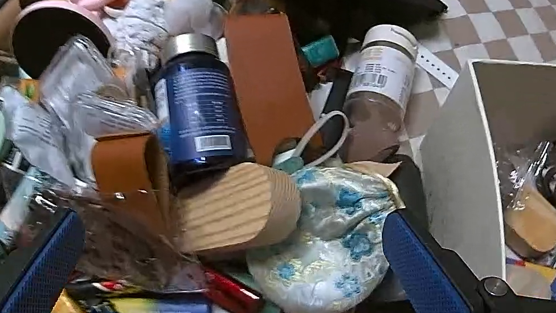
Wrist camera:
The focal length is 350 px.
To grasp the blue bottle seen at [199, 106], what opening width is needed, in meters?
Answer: 0.049 meters
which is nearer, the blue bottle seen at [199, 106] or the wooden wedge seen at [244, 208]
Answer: the wooden wedge
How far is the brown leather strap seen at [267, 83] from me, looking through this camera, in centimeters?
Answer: 22.6 centimeters
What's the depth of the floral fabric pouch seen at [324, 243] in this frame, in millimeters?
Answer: 191 millimeters
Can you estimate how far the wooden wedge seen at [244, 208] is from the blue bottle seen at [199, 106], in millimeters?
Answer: 65 millimeters
